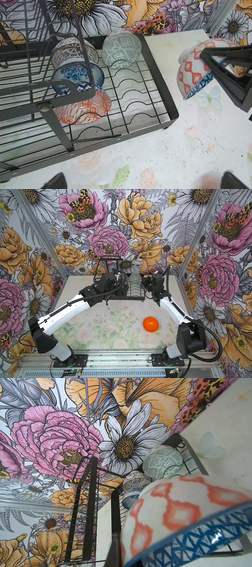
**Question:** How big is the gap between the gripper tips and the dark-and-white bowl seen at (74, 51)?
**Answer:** 34.4 centimetres

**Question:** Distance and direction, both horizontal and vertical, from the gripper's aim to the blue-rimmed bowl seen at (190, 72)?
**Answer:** right by 7.0 centimetres; up by 1.0 centimetres

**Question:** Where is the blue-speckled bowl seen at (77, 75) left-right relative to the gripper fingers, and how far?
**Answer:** left by 14.6 centimetres

